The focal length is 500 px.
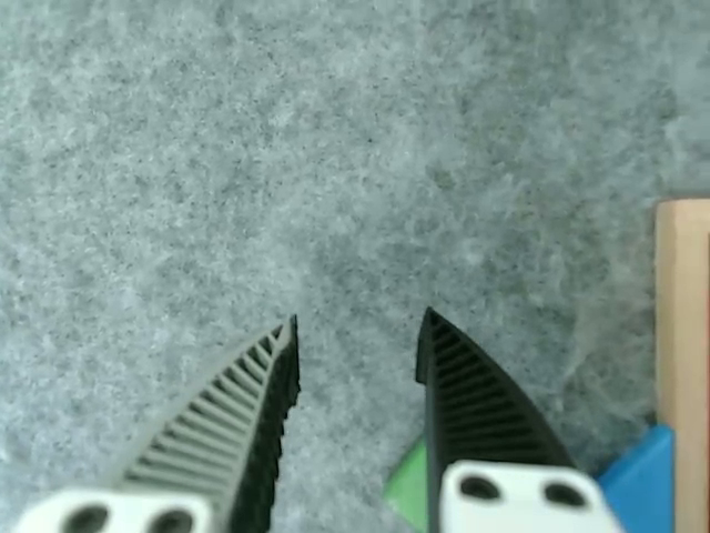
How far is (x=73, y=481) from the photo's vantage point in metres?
0.151

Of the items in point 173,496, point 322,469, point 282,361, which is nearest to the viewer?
point 173,496

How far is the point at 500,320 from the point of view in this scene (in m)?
0.142

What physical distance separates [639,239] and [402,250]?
0.064 meters

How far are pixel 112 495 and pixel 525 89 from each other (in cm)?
13.2

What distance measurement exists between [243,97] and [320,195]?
0.035 m

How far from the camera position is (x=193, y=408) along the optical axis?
9.5 centimetres

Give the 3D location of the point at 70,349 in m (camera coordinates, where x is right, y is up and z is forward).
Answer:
(-0.080, -0.025, 0.148)

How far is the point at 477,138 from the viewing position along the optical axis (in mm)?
138

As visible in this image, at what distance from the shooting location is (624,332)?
0.460ft

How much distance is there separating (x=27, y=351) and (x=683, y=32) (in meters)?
0.203

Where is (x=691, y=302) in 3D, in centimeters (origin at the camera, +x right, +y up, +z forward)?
(8.6, -1.0, 12.6)

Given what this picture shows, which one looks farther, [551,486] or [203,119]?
[203,119]

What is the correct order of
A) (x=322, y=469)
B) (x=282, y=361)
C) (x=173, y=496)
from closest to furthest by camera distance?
1. (x=173, y=496)
2. (x=282, y=361)
3. (x=322, y=469)

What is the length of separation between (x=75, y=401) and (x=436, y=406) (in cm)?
11.1

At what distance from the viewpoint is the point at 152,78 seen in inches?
5.54

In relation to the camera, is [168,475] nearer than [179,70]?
Yes

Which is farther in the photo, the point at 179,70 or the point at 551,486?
the point at 179,70

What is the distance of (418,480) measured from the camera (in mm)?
138

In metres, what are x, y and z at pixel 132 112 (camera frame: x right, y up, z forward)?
(-0.059, 0.042, 0.142)

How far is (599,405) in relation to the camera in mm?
143

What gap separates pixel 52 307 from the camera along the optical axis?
0.147 m
